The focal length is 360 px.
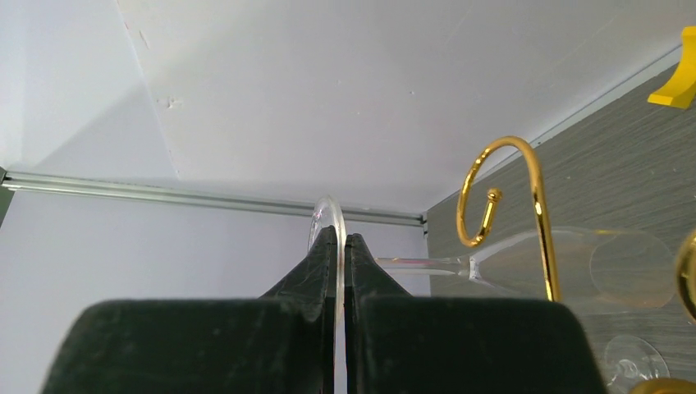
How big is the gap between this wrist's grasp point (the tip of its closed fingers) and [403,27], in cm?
31.1

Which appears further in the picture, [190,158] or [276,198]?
[276,198]

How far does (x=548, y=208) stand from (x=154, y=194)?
0.79 metres

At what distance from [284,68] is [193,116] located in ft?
0.64

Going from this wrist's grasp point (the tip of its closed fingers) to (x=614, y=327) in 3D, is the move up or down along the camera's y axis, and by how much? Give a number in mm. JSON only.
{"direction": "down", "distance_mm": 136}

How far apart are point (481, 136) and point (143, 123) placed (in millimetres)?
549

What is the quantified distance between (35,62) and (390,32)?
0.45 metres

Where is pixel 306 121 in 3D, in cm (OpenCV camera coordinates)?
(-6.8, -11.8, 55.3)

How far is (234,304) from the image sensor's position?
3.4 cm

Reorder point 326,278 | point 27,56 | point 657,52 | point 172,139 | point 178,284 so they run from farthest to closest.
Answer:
point 178,284, point 172,139, point 27,56, point 657,52, point 326,278

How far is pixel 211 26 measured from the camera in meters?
0.39

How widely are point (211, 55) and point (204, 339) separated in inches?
18.20

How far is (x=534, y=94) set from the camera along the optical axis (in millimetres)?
478

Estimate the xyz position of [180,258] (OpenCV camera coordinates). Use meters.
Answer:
(-0.379, 0.134, 0.788)

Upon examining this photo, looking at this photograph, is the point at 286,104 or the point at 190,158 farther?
the point at 190,158

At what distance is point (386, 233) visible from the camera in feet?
3.12

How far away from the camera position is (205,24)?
0.38m

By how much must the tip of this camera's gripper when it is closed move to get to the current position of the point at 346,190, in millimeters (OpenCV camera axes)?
(-4, -33, 659)

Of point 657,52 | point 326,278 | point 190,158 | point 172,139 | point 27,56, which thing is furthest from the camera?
point 190,158

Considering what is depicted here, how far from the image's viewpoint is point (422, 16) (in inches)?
14.46

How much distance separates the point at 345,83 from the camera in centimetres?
46.6

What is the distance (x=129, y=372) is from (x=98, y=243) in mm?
891

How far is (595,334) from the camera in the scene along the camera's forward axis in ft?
1.43

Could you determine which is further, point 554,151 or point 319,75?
point 554,151

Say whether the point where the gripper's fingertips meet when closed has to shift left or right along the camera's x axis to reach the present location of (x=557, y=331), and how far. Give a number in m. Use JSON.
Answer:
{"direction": "right", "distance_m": 0.022}

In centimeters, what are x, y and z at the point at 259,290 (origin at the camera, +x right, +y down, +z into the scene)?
(-20.7, 21.4, 81.4)

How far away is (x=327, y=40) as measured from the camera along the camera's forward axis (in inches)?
15.74
